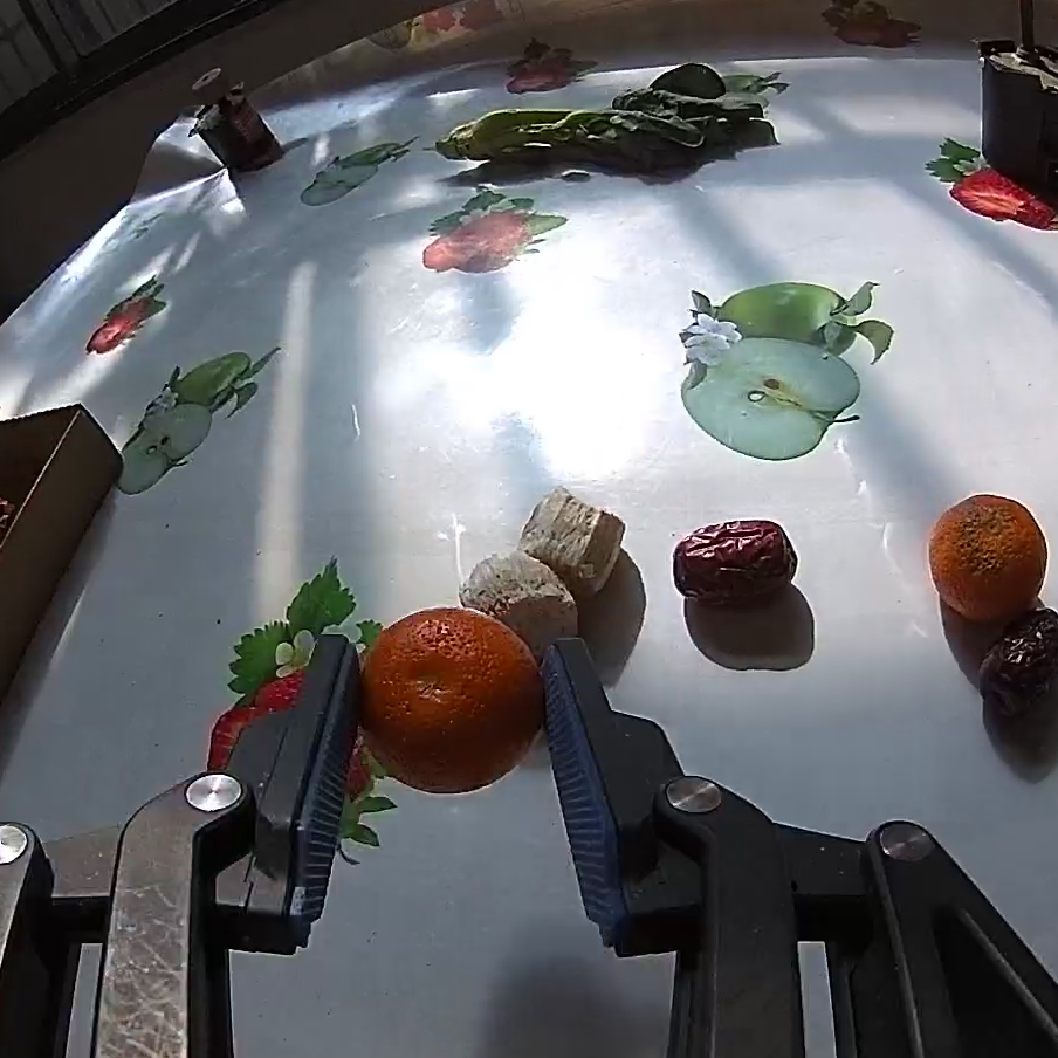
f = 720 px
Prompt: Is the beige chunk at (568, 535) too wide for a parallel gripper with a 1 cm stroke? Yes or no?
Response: Yes

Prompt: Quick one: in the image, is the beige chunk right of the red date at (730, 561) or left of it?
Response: left

